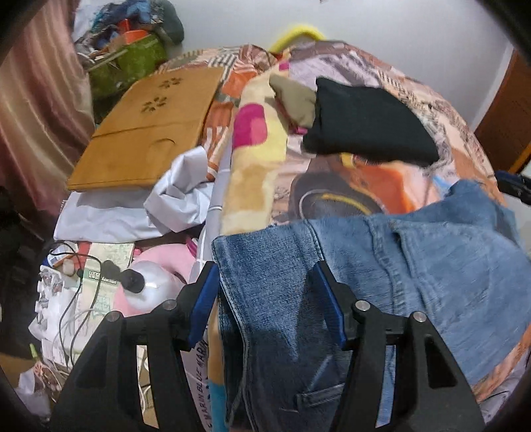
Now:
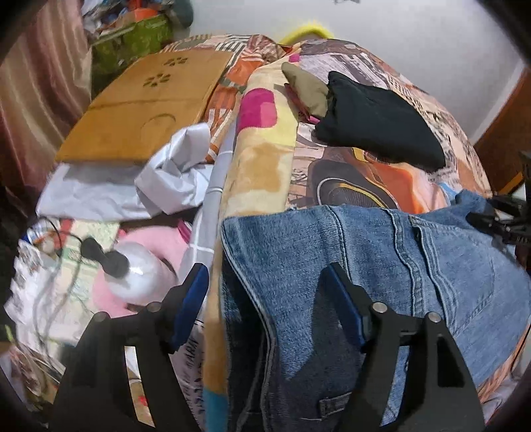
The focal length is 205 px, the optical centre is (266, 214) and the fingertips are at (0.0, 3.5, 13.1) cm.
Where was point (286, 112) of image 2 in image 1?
[276, 126]
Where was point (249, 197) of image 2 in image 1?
[237, 217]
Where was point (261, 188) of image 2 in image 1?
[247, 208]
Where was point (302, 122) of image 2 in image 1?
[292, 134]
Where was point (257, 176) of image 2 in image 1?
[244, 197]
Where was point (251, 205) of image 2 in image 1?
[239, 224]
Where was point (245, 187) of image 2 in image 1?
[234, 208]
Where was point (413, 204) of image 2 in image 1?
[403, 204]
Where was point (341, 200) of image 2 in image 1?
[323, 210]
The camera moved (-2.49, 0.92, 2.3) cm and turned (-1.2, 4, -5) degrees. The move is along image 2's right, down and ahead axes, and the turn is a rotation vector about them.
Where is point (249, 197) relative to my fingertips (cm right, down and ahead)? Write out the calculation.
Match in image 1: (237, 217)
Lens distortion: small
With the camera's turn undone = (237, 217) rotated by (1.2, -4, 5) degrees = (222, 210)
Disparity in x = 222 - 249 = -27 px
Pixels from centre = 222 - 266 = -44 px
Depth = (focal length * move right - pixels from centre * move ahead) / disparity = (205 * (-2.49) - (-44) * 2.3) / (-27) = (-510.45 - (-101.2)) / (-27) = -409.25 / (-27) = 15.2 cm
Right of the camera = (x - centre x) * depth / focal length = (249 - 266) * 15.2 / 205 = -1.3 cm
Down from the camera = (y - centre y) * depth / focal length = (197 - 214) * 15.2 / 205 = -1.3 cm
Offset = (right, down, depth) - fingertips = (-1.3, -1.3, 15.2) - (0.0, 3.5, 13.1) = (-1.3, -4.8, 2.1) cm
Would closing now pinch that exact spot? no
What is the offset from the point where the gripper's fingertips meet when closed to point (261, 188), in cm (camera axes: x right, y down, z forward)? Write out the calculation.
Match in image 1: (247, 208)
Lens distortion: small
With the camera's turn undone = (247, 208) rotated by (1.2, -4, 5) degrees = (233, 201)
Disparity in x = 233 - 261 = -28 px
Pixels from centre = 233 - 266 = -33 px
Depth = (focal length * move right - pixels from centre * move ahead) / disparity = (205 * (-2.49) - (-33) * 2.3) / (-28) = (-510.45 - (-75.9)) / (-28) = -434.55 / (-28) = 15.5 cm
Right of the camera = (x - centre x) * depth / focal length = (261 - 266) * 15.5 / 205 = -0.4 cm
Down from the camera = (y - centre y) * depth / focal length = (188 - 214) * 15.5 / 205 = -2.0 cm
Offset = (right, down, depth) - fingertips = (-0.4, -2.0, 15.5) - (0.0, 3.5, 13.1) = (-0.4, -5.5, 2.4) cm
Would closing now pinch that exact spot? no
